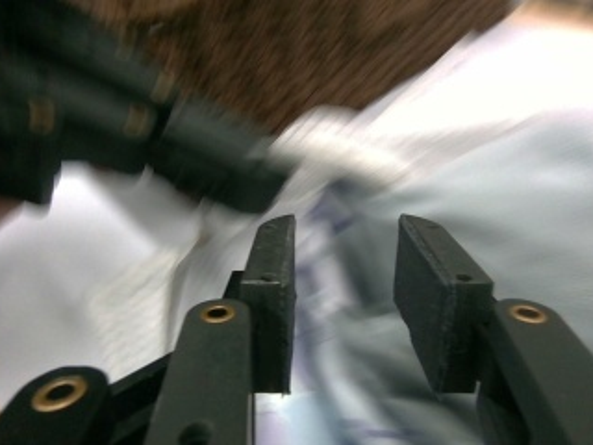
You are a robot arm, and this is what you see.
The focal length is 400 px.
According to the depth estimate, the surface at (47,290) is nine inches from the camera.
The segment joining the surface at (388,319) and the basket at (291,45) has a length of six inches.
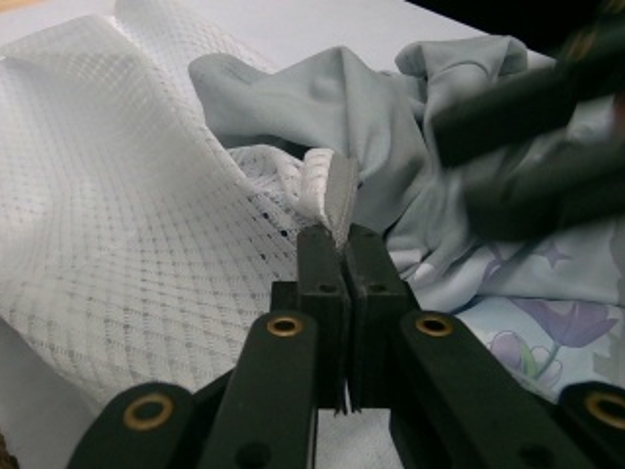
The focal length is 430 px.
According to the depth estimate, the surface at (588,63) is five inches from the camera.
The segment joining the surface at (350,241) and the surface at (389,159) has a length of two inches.
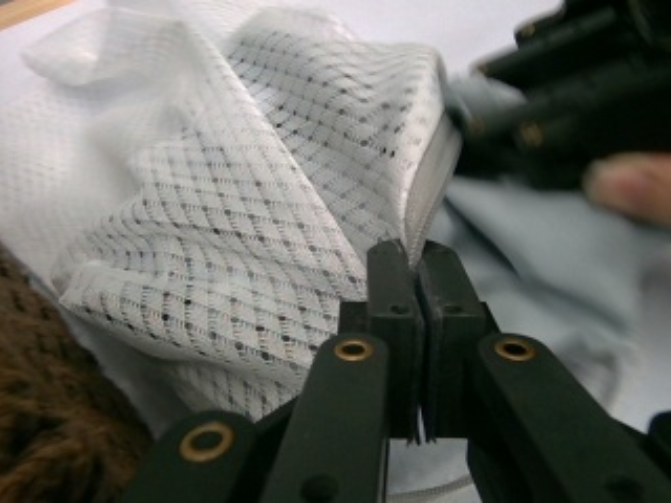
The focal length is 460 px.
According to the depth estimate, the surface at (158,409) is six inches from the camera.
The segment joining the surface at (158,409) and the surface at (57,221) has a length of five inches.
